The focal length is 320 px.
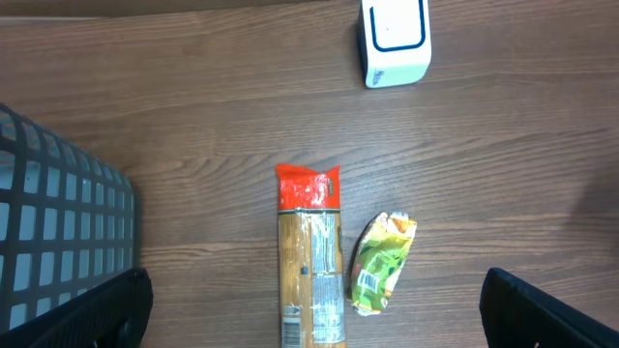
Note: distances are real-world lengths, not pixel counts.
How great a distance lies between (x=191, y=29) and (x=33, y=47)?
262 millimetres

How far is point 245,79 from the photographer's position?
0.49 metres

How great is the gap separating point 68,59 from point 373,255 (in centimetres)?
56.6

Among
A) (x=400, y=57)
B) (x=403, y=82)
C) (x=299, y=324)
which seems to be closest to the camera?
(x=299, y=324)

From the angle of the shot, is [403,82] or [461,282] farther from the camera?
[403,82]

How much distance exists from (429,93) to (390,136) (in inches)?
3.76

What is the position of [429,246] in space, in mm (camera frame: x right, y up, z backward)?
(167, -101, -438)

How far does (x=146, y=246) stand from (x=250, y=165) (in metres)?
0.19

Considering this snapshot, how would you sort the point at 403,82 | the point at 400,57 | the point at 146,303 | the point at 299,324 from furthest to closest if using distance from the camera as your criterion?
1. the point at 403,82
2. the point at 400,57
3. the point at 299,324
4. the point at 146,303

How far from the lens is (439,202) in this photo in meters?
0.45

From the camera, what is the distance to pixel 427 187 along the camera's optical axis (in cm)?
45.5

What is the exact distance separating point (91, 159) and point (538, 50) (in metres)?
0.65

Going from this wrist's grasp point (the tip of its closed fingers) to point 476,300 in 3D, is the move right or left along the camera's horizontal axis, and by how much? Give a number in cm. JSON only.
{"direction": "right", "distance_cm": 4.8}

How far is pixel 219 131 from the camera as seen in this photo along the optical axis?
1.563 feet

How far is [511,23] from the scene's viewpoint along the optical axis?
504mm

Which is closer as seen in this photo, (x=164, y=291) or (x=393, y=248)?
(x=393, y=248)

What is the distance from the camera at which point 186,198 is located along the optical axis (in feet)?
1.50

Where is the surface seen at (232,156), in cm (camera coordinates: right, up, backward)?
(-11.6, 2.8, -46.9)

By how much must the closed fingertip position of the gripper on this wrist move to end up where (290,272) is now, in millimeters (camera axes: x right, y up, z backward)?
(-25, -92, -311)

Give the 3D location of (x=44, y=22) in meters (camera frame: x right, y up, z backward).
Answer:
(-0.444, 0.254, -0.519)

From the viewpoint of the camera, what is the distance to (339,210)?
1.420 feet

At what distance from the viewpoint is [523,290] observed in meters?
0.07

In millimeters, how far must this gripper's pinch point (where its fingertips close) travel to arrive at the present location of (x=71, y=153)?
319

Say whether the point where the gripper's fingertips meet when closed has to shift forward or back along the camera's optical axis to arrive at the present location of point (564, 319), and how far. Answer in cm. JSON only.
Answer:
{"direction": "back", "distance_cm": 3.2}

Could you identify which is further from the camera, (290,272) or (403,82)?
(403,82)

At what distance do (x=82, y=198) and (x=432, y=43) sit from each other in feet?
1.70

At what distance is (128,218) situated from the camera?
0.41 m
